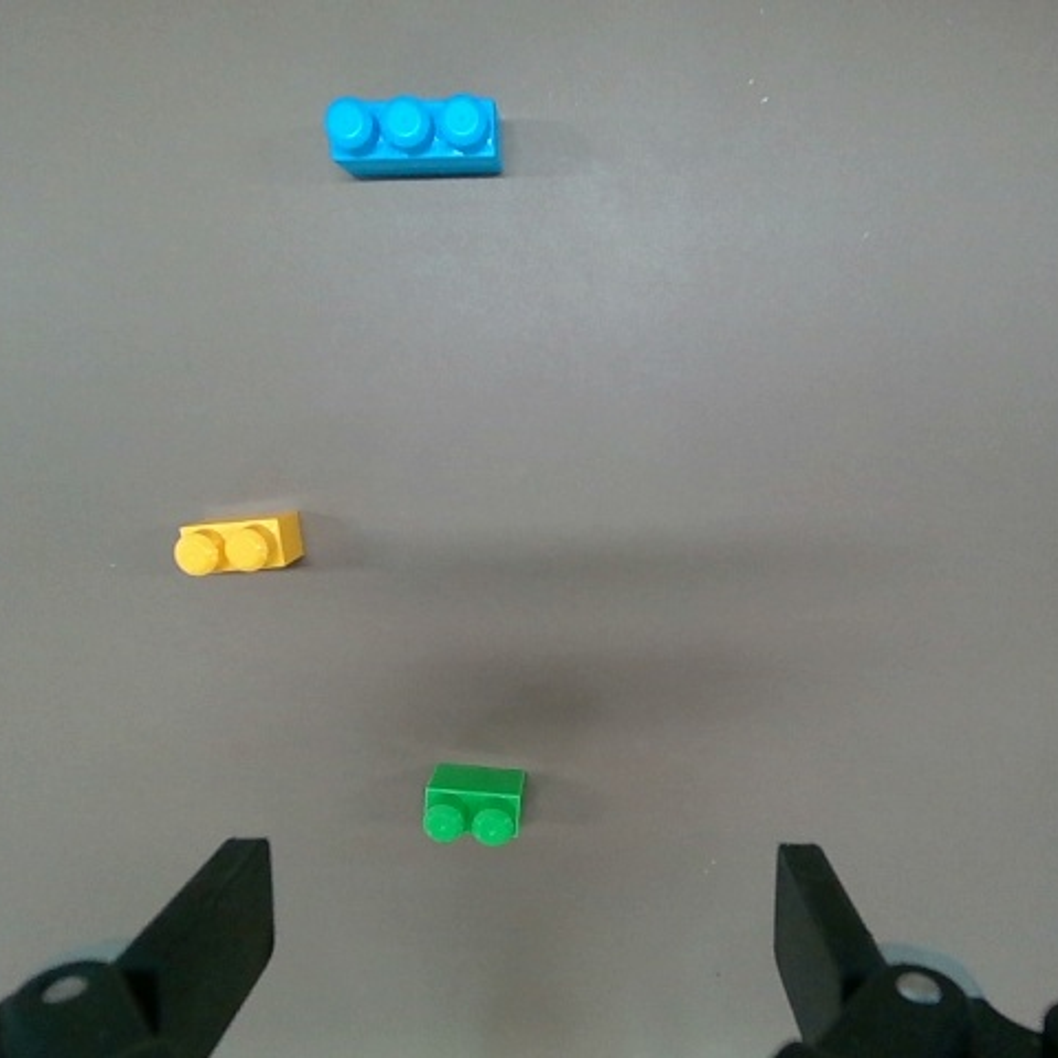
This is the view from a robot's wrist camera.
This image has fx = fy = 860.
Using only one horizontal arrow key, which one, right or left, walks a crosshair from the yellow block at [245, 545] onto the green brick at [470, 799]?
right

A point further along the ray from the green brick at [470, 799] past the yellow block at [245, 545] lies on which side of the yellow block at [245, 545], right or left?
left

